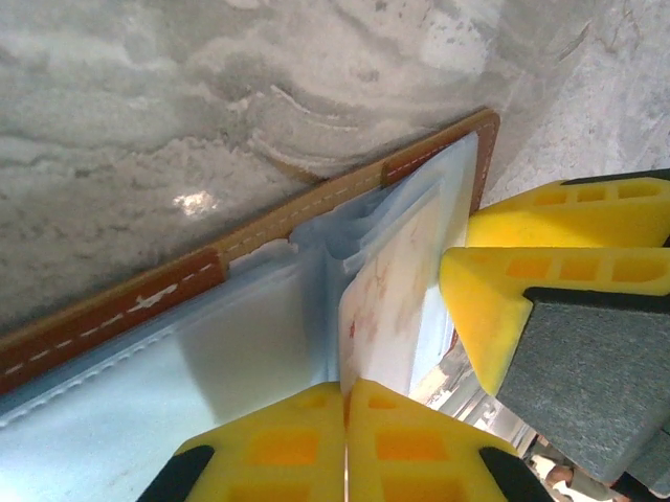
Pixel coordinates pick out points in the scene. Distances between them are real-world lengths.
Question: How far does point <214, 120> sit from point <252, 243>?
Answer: roughly 0.022 m

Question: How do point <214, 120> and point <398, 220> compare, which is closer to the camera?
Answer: point <214, 120>

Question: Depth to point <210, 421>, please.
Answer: roughly 0.081 m

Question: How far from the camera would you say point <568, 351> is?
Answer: roughly 0.093 m

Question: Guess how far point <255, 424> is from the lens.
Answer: roughly 0.070 m

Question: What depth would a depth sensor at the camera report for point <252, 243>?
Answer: roughly 0.074 m

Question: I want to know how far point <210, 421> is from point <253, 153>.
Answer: roughly 0.053 m

